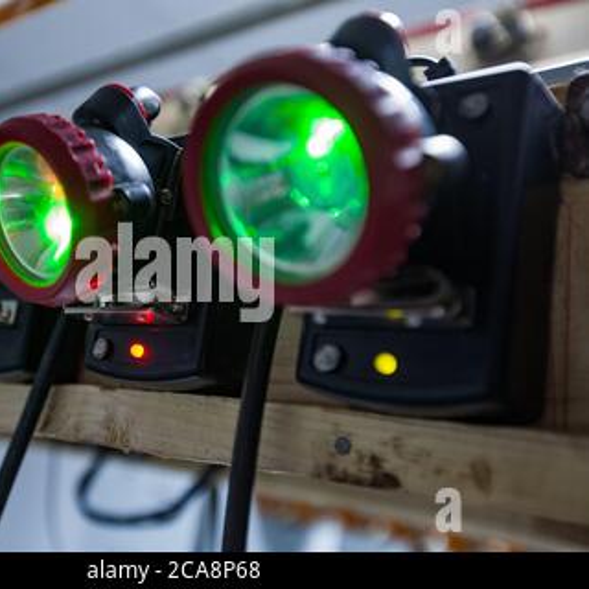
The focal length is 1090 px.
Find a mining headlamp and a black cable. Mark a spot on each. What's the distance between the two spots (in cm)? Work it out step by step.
Mining headlamp: pixel (310, 170), depth ~ 33.0 cm
Black cable: pixel (249, 435), depth ~ 35.0 cm
Offset across the image ~ 8.5 cm
Depth offset = 35.0 - 33.0 = 2.0 cm
Straight-line distance = sqrt(offset across the image**2 + depth offset**2) = sqrt(8.5**2 + 2.0**2) = 8.7 cm
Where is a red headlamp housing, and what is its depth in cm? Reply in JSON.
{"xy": [378, 142], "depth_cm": 28.5}
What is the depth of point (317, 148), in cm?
32.5
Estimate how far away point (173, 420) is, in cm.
41.7
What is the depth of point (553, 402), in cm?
34.5
